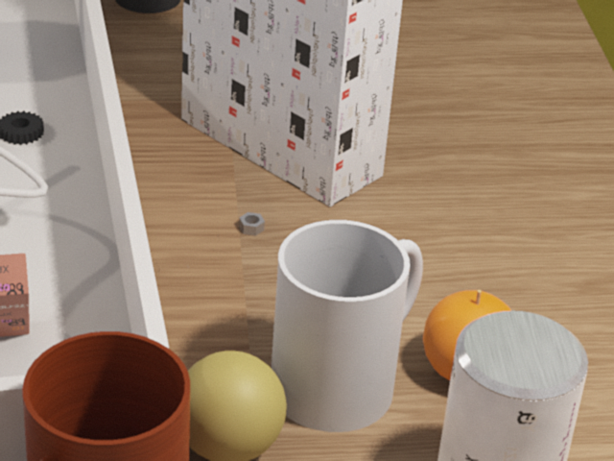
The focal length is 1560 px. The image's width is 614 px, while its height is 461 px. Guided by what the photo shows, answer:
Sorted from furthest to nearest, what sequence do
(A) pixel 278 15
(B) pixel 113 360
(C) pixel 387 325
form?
(A) pixel 278 15
(C) pixel 387 325
(B) pixel 113 360

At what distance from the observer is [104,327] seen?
102.4 centimetres

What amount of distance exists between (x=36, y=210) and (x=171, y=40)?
27.1 cm

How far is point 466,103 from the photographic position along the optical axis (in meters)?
1.284

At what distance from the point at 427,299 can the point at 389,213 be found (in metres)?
0.101

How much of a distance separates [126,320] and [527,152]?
375 millimetres

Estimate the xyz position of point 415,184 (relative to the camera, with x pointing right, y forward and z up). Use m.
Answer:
(0.083, 1.185, 0.035)

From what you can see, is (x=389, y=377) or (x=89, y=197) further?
(x=89, y=197)

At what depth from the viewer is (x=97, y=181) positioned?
1156mm

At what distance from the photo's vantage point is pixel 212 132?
1213mm

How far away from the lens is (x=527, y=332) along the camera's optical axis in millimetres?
881

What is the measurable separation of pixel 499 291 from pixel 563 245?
0.256 ft

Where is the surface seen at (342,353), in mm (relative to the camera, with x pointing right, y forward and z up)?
(21, 926, -73)

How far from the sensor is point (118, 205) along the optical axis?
1.056 m

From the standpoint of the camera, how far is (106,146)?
3.676 feet

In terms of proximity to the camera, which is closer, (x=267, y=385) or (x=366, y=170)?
(x=267, y=385)

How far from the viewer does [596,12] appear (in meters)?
2.060
